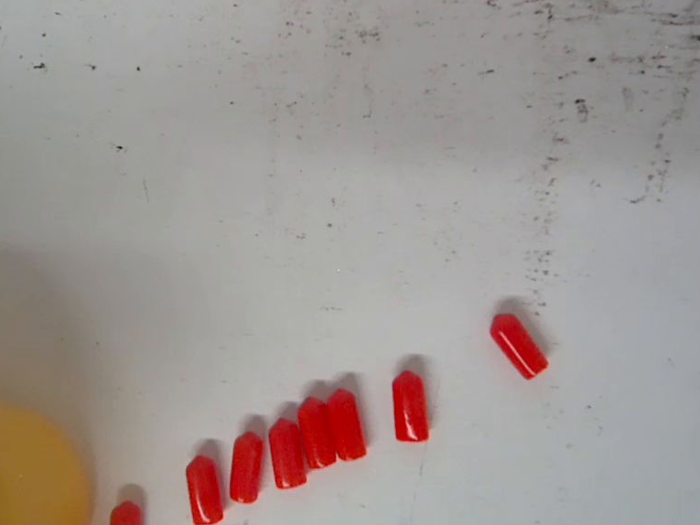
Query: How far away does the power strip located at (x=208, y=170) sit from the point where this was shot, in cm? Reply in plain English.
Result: This photo doesn't show any power strip.
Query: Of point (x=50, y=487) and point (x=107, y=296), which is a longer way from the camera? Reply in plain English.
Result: The more distant is point (x=107, y=296).
